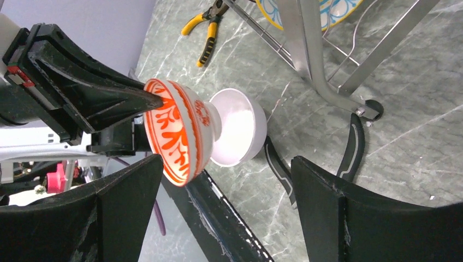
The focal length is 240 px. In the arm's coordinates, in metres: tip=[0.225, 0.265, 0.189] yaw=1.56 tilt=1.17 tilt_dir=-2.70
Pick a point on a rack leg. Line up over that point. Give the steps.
Rack leg: pixel (375, 61)
Where the gripper would land: (342, 157)
Offset right in the image ~ 0.057 m
Offset up in the image ~ 0.080 m
Image right, in the arm's axes = (cos(yaw), sin(yaw)) = (cos(1.56), sin(1.56)) = (0.011, 1.000)
Image up, in the arm's axes = (-sin(yaw), cos(yaw)) = (-1.000, 0.011)
Move = offset right * image right + offset up * image up = 0.057 * (0.011, 1.000) + 0.080 * (-1.000, 0.011) = (-0.079, 0.058) m
New position = tip + move = (0.225, 0.265) + (-0.079, 0.058) = (0.146, 0.323) m
Distance to move = sqrt((-0.079)**2 + 0.058**2) = 0.098 m
Lined up to begin with (within 0.02 m)? 0.098 >= 0.02, so no
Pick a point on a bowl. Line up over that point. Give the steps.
Bowl: pixel (171, 138)
Where the gripper would land: (342, 157)
Offset right in the image ~ -0.147 m
Offset up in the image ~ 0.021 m
Image right, in the arm's axes = (cos(yaw), sin(yaw)) = (cos(1.56), sin(1.56)) = (0.011, 1.000)
Image up, in the arm's axes = (-sin(yaw), cos(yaw)) = (-1.000, 0.011)
Move = offset right * image right + offset up * image up = -0.147 * (0.011, 1.000) + 0.021 * (-1.000, 0.011) = (-0.023, -0.147) m
New position = tip + move = (0.225, 0.265) + (-0.023, -0.147) = (0.202, 0.118) m
Distance to move = sqrt((-0.023)**2 + (-0.147)**2) = 0.149 m
Lined up to begin with (within 0.02 m)? 0.149 >= 0.02, so no
